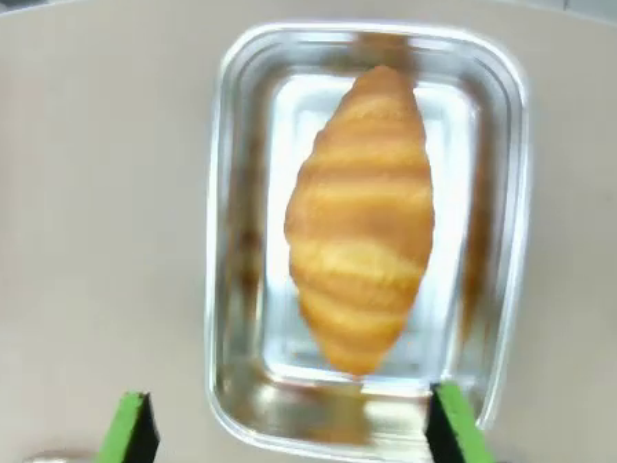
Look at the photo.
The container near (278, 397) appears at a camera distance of 25.0 cm.
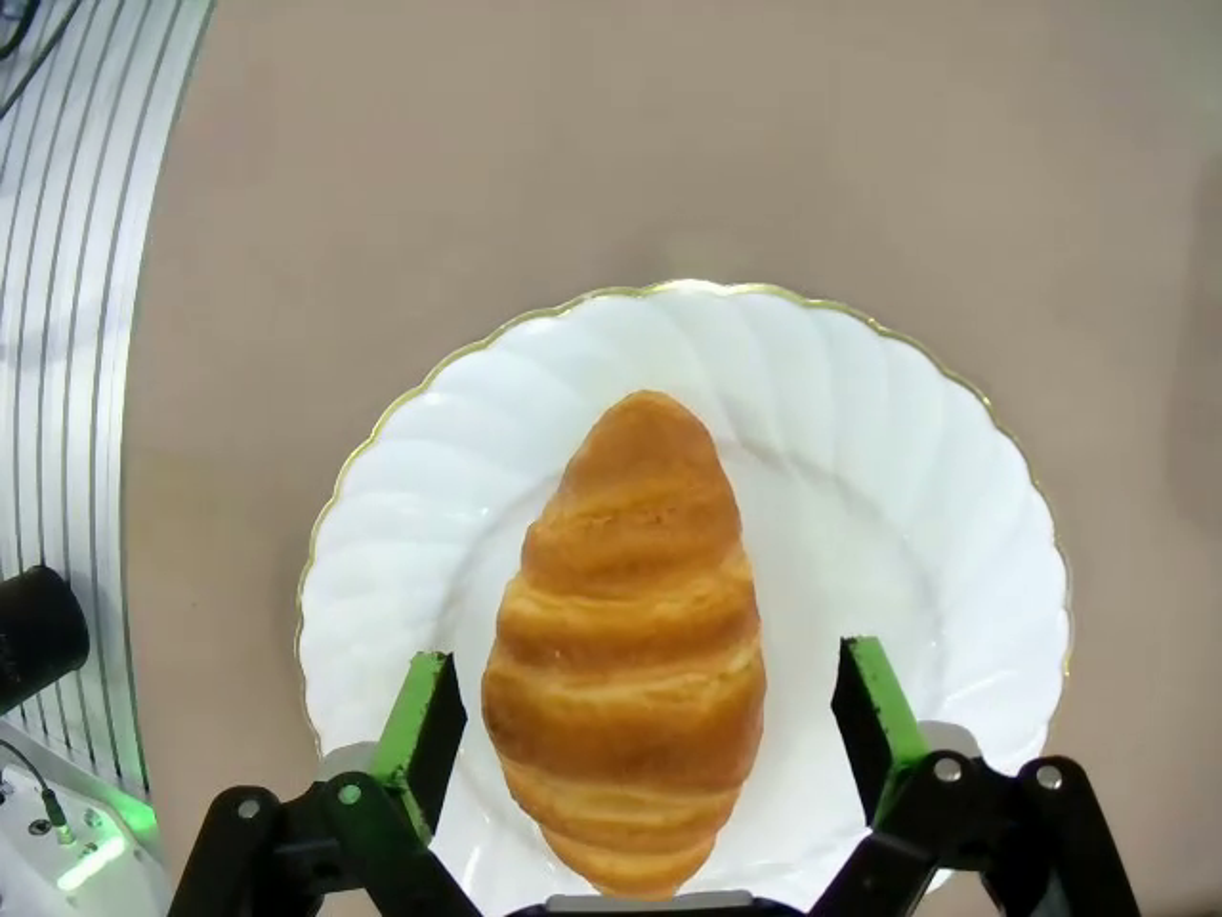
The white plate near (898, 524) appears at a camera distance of 17.0 cm.
